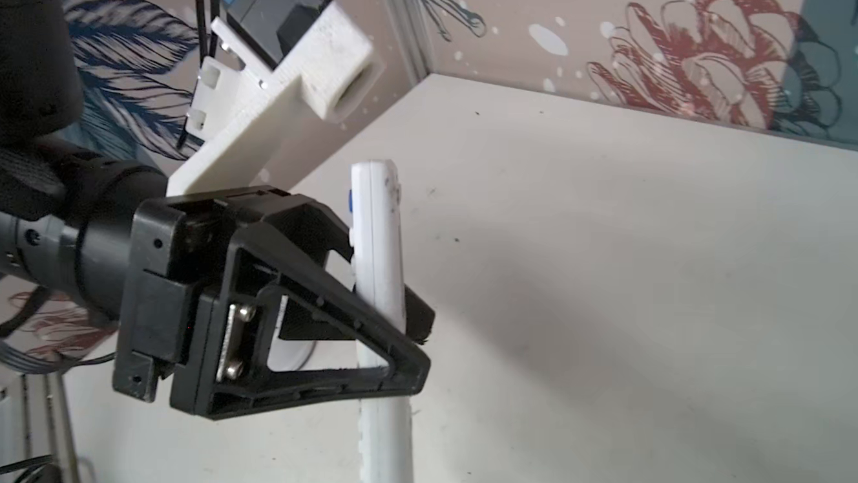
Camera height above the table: 321 millimetres
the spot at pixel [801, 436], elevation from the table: 0 millimetres
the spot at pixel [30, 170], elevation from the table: 281 millimetres
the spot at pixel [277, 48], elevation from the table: 280 millimetres
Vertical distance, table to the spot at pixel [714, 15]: 80 millimetres
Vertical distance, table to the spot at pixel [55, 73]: 299 millimetres
